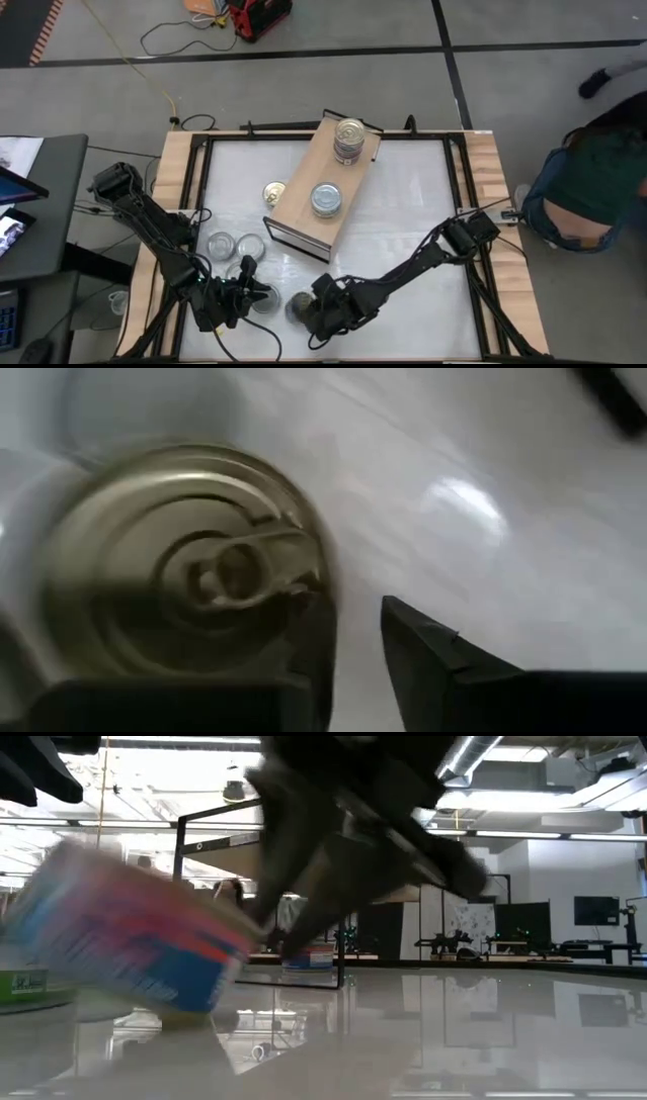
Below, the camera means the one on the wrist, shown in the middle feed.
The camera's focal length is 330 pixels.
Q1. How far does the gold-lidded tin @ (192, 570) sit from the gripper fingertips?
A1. about 6.1 cm

